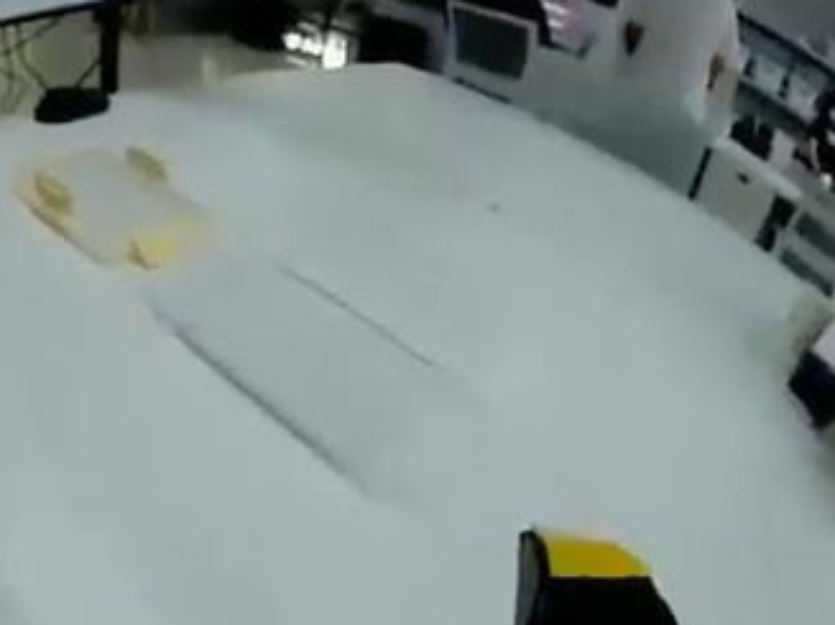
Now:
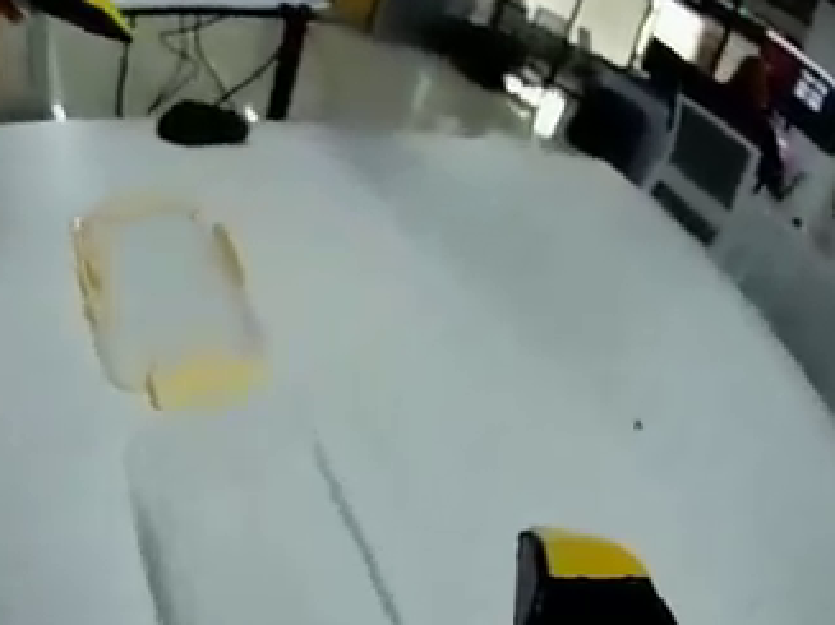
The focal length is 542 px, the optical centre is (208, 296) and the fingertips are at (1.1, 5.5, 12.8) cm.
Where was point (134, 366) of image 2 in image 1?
[116, 246]
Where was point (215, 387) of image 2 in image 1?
[189, 244]
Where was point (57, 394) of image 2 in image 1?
[68, 279]
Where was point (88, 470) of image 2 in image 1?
[121, 316]
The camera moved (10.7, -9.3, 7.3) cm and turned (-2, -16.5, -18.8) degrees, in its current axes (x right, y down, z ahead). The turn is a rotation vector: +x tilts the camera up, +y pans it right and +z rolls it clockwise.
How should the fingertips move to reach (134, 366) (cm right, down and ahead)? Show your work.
Match in image 1: (116, 246)
Lens distortion: small
Corrected for the turn = (116, 246) rotated by (2, 16.5, 18.8) degrees = (295, 226)
Parallax in x = 295 - 134 = 161 px
Pixels from centre = 295 - 208 = 87 px
Depth = (focal length · move right - pixels from centre · move ahead) / parallax = (542 · 10.7 - 87 · 7.3) / 161 = (5799.4 - 635.1) / 161 = 5164.3 / 161 = 32.1 cm
Right of the camera = (x - centre x) · depth / focal length = (134 - 208) · 32.1 / 542 = -4.4 cm
Down from the camera = (y - centre y) · depth / focal length = (366 - 296) · 32.1 / 542 = 4.1 cm
Offset = (right, down, depth) - fingertips = (-4.4, 4.1, 32.1) - (1.1, 5.5, 12.8) = (-5.5, -1.4, 19.3) cm
Would the fingertips close on that exact spot? no
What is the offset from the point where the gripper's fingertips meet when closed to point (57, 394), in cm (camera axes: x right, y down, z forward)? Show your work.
Match in image 1: (68, 279)
Lens distortion: small
Corrected for the turn = (68, 279) rotated by (2, 16.5, 18.8) degrees = (240, 243)
Parallax in x = 240 - 57 = 183 px
Pixels from centre = 240 - 208 = 32 px
Depth = (focal length · move right - pixels from centre · move ahead) / parallax = (542 · 10.7 - 32 · 7.3) / 183 = (5799.4 - 233.6) / 183 = 5565.8 / 183 = 30.4 cm
Right of the camera ≈ -8.8 cm
Down from the camera ≈ 5.7 cm
Offset = (right, down, depth) - fingertips = (-8.8, 5.7, 30.4) - (1.1, 5.5, 12.8) = (-9.9, 0.2, 17.6) cm
Would the fingertips close on that exact spot? no
